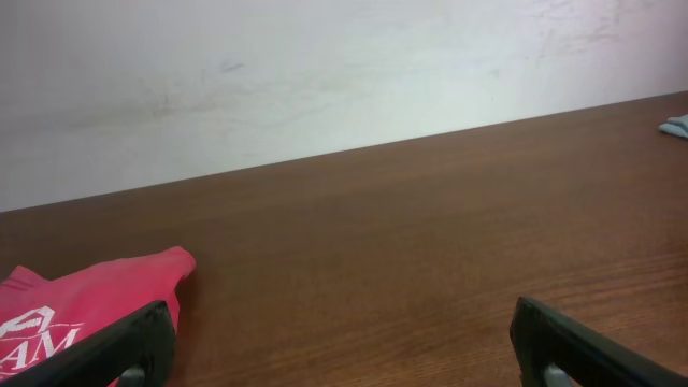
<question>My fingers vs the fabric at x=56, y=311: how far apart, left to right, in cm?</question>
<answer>Maybe 24.2 cm to the left.</answer>
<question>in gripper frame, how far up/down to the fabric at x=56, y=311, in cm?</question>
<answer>Go 14.3 cm down.</answer>
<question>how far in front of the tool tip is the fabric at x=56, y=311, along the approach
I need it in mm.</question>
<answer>Approx. 145 mm.</answer>
